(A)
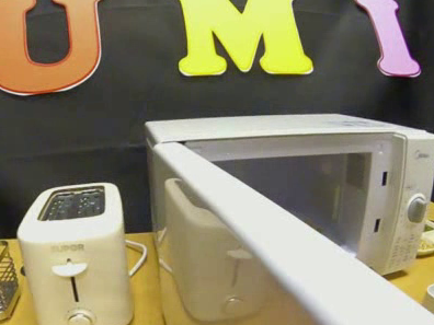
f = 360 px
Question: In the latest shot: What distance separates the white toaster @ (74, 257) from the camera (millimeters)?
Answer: ~319 millimeters

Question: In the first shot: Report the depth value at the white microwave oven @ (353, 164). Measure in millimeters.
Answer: ~500 millimeters

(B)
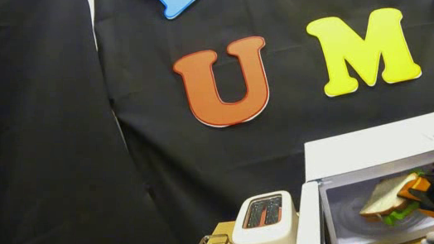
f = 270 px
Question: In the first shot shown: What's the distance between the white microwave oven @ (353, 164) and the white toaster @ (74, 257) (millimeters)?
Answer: ~408 millimeters

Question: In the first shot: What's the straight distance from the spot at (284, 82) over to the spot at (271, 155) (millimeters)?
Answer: ~519 millimeters

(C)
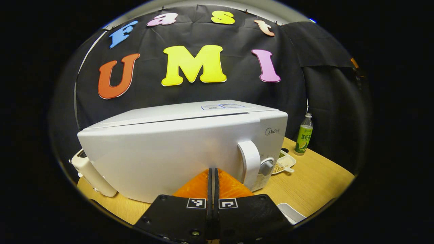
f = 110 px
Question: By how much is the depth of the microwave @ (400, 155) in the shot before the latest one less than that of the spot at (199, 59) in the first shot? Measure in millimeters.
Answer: 412 millimeters

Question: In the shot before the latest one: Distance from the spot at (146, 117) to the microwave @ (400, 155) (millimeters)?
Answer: ~748 millimeters

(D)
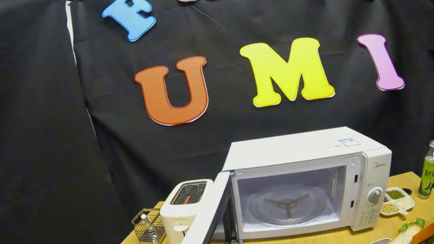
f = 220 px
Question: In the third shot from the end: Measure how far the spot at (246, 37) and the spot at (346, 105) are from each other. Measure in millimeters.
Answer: ~408 millimeters

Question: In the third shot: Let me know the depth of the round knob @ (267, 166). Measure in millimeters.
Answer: ~163 millimeters

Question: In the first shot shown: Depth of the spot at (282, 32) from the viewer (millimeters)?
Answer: ~844 millimeters

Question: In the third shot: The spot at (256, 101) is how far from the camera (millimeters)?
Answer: ~604 millimeters

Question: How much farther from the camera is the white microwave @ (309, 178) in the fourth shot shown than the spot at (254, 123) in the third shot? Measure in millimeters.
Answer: 500 millimeters

